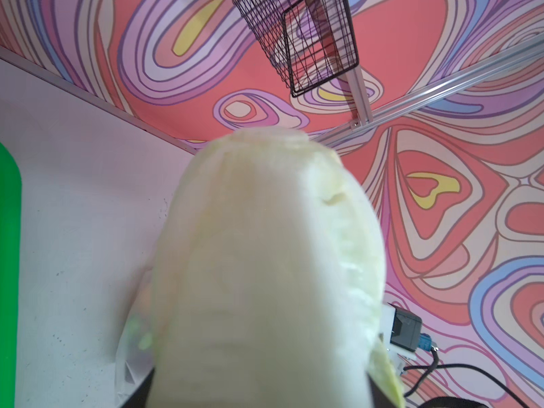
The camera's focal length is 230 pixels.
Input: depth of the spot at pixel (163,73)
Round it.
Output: 45 cm
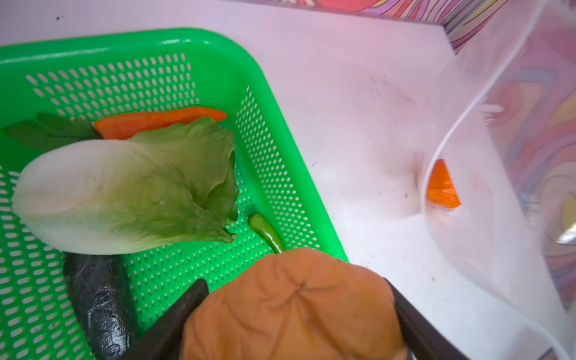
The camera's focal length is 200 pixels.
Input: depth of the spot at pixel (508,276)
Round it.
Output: 39 cm
